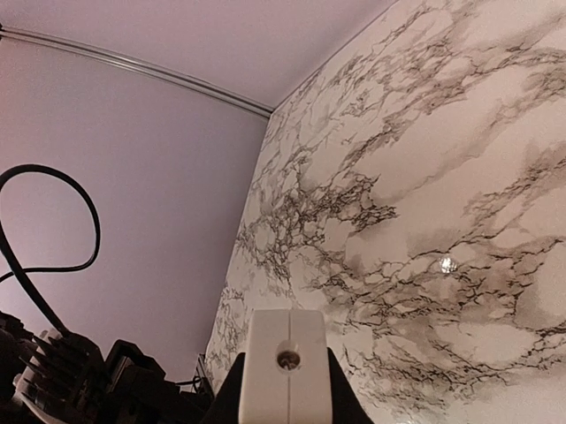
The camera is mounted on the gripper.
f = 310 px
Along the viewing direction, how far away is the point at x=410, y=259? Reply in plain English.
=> The point at x=410, y=259 sits 229 mm from the camera.
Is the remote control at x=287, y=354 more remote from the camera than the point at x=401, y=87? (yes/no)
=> No
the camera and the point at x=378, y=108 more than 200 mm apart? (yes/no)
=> Yes
